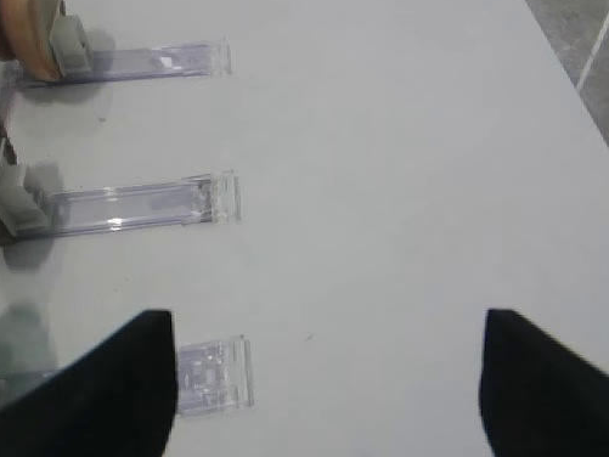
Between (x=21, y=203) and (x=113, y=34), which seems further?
(x=113, y=34)

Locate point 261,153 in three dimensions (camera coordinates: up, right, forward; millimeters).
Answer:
(49, -28, 392)

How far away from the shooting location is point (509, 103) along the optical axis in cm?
42.8

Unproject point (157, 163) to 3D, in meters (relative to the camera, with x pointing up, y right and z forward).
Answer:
(0.041, -0.093, 0.383)

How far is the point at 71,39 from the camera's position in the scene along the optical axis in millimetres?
396

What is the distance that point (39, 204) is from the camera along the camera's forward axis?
333 millimetres

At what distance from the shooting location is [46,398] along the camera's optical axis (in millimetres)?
84

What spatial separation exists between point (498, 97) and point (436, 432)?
255mm

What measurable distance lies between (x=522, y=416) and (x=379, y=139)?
0.318 metres

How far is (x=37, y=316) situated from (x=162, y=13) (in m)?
0.267

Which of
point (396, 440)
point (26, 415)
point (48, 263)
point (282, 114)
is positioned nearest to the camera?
point (26, 415)

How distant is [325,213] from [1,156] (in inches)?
7.01

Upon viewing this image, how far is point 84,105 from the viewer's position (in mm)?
409

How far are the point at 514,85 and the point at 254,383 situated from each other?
29.5 cm

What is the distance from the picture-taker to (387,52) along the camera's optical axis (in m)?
0.458

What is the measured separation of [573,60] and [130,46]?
150.1 centimetres

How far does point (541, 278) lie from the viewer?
34.2 centimetres

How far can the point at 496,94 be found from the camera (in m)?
0.434

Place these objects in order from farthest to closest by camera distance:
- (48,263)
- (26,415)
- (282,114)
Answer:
(282,114) → (48,263) → (26,415)

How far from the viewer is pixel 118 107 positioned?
40.9 cm

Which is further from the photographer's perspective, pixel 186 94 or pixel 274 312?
pixel 186 94

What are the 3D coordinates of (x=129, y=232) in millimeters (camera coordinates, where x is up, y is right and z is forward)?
(-2, -101, 350)
